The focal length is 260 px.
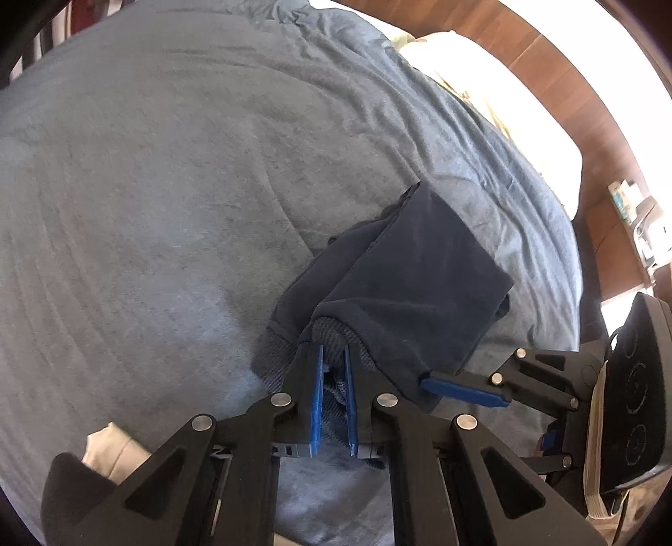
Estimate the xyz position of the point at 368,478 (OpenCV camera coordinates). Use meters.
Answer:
(0.027, 0.153, 0.163)

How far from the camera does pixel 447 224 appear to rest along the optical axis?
9.23 inches

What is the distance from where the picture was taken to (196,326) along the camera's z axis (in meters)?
0.16

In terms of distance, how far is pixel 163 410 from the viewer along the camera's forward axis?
0.431ft

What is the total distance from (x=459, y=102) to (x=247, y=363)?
24.33 inches

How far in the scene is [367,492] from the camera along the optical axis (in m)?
0.16

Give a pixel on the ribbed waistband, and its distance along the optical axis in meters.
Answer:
(332, 336), 0.138 meters

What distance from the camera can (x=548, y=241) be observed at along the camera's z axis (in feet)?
1.25

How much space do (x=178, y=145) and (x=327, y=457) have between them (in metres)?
0.31

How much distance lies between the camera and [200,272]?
0.17 m

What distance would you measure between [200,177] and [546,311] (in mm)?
494

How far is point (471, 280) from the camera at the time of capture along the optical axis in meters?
0.23

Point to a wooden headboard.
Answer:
[546,71]

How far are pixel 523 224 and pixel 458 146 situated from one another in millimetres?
181

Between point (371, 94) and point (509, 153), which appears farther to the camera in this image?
point (509, 153)

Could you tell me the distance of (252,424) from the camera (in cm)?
7.0

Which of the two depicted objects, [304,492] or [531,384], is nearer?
[531,384]

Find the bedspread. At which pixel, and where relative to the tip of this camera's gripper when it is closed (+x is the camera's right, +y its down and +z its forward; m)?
[168, 189], offset (-0.142, -0.118, 0.048)

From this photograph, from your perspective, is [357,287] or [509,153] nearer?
[357,287]

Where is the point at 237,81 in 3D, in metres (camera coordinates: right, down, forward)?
(-0.133, -0.280, 0.255)
